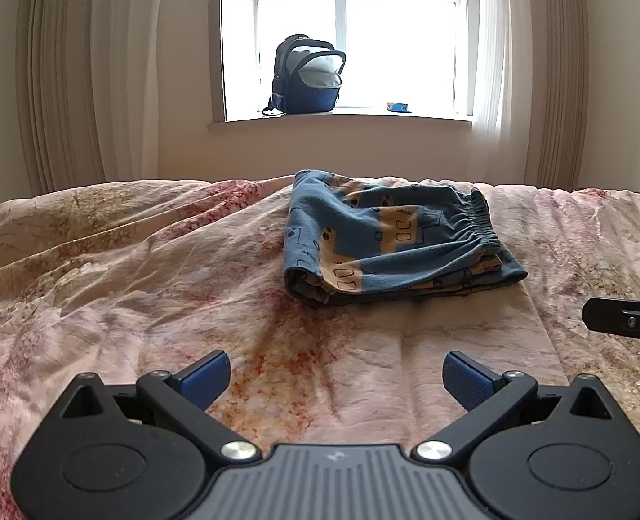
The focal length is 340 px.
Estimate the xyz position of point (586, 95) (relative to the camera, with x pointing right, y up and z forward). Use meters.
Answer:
(1.404, 0.904, 1.193)

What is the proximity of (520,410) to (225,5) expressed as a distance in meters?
2.007

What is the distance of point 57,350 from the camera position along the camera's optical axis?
233 mm

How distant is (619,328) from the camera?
0.372ft

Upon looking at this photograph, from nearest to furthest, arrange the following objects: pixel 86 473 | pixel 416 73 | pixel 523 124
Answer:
1. pixel 86 473
2. pixel 523 124
3. pixel 416 73

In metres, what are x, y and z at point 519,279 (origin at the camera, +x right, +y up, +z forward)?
(0.187, -0.017, 0.275)

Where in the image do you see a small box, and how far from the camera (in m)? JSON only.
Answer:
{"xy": [398, 107], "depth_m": 1.804}

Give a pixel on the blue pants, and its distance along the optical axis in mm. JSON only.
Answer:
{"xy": [392, 240], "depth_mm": 317}

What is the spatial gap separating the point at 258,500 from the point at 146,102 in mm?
1875

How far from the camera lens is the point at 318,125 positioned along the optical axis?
1.640 m

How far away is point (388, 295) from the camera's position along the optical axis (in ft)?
0.884

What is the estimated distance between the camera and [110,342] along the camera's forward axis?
0.829 ft

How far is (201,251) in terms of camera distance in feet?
1.131

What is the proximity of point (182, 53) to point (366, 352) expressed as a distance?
6.051 feet

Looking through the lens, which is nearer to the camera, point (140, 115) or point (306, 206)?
point (306, 206)

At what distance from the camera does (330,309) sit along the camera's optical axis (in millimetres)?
269

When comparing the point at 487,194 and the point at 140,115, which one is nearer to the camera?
the point at 487,194

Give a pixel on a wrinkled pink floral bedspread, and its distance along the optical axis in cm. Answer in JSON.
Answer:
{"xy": [131, 285], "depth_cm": 31.8}

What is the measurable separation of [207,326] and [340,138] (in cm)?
157.1

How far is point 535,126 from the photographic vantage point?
4.408 ft

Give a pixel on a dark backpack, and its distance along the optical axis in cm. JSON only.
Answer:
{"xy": [308, 76], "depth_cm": 156.9}
